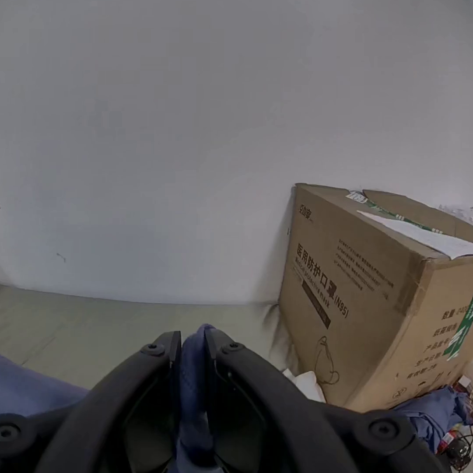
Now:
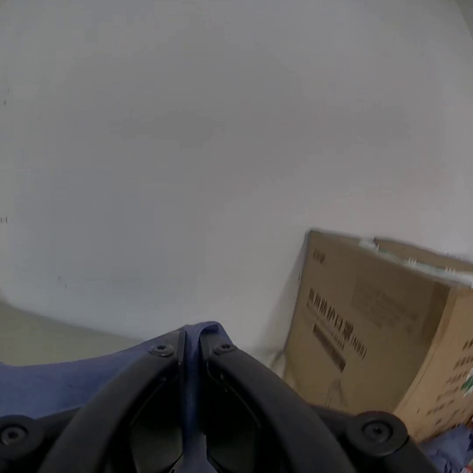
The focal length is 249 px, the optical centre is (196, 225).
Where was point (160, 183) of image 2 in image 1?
[142, 150]
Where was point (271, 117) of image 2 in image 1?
[249, 72]
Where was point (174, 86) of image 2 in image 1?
[145, 49]
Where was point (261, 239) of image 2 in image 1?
[247, 196]
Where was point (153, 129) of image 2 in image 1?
[128, 96]
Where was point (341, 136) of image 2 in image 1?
[325, 87]
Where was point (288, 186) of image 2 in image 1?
[271, 141]
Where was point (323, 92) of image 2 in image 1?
[304, 43]
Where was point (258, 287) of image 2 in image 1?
[249, 242]
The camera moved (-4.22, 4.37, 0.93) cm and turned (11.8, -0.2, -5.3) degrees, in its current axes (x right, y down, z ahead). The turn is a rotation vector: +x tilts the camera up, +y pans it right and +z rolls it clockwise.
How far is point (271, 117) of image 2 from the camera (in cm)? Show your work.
Match in image 1: (249, 72)
Lens distortion: too large to triangulate
Depth by eye ≈ 79.5 cm
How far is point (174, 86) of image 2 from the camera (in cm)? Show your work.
Match in image 1: (145, 49)
Lens distortion: too large to triangulate
Depth by eye ≈ 80.3 cm
